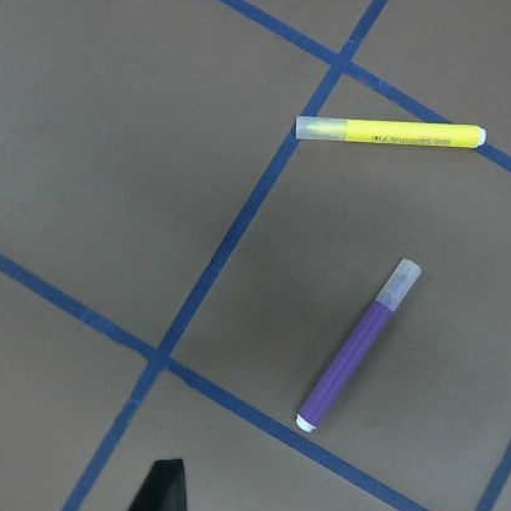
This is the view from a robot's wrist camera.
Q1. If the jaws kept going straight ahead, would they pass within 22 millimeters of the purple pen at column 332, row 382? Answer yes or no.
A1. no

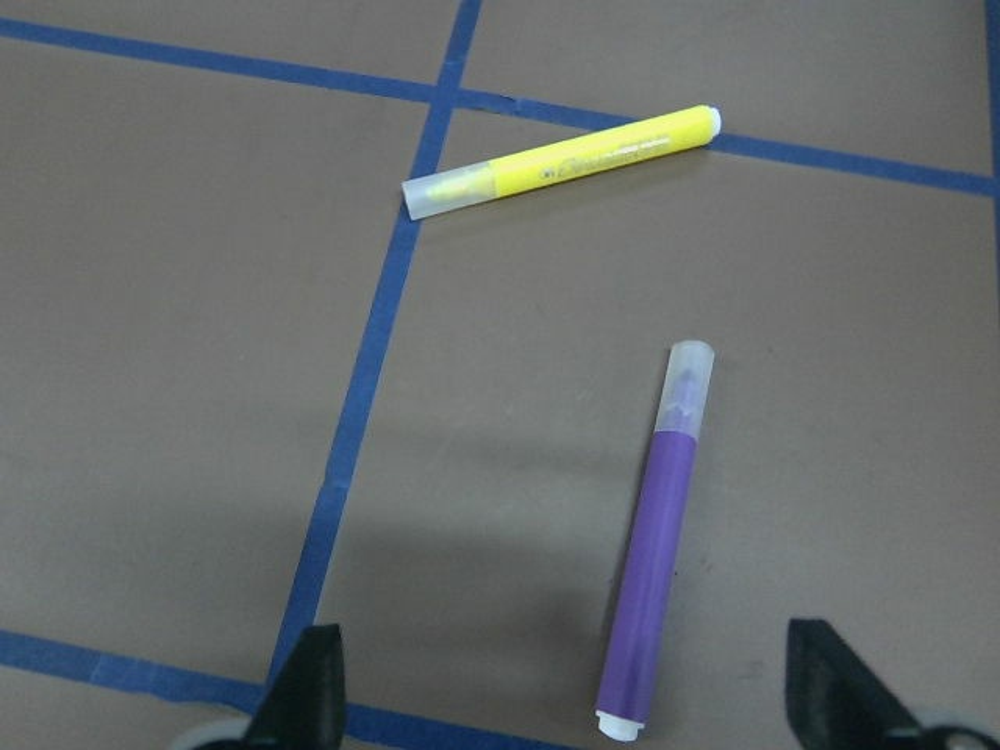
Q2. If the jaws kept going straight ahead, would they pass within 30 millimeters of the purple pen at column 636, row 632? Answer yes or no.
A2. no

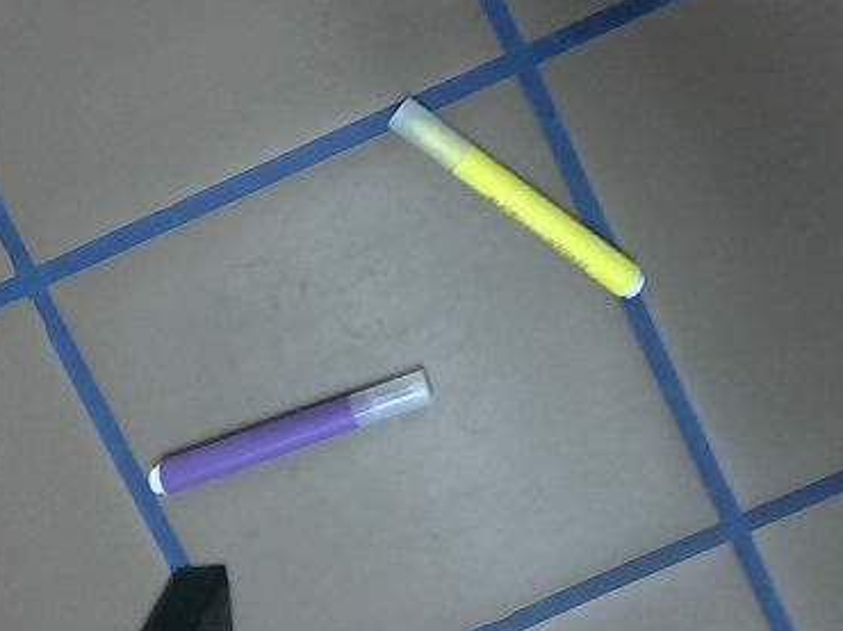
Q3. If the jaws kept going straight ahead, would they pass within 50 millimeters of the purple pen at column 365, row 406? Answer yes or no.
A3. no

